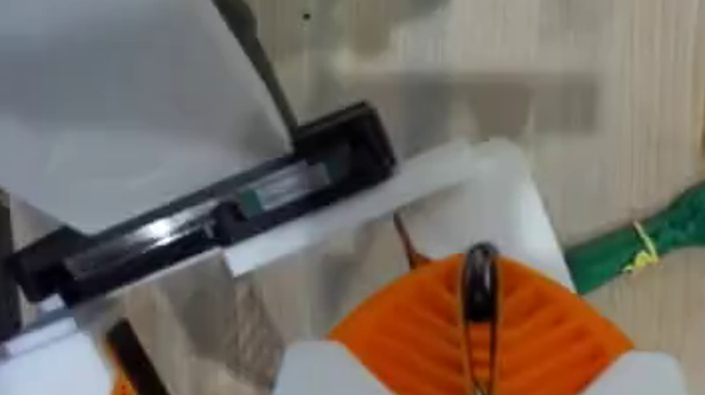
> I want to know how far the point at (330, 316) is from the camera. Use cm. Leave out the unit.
40.2
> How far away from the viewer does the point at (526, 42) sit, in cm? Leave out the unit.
37.3
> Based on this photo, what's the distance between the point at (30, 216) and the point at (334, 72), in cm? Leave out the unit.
17.2
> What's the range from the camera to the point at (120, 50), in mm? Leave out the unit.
146
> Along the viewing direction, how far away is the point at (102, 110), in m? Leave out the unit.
0.157
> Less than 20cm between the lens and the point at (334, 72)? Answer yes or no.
No.
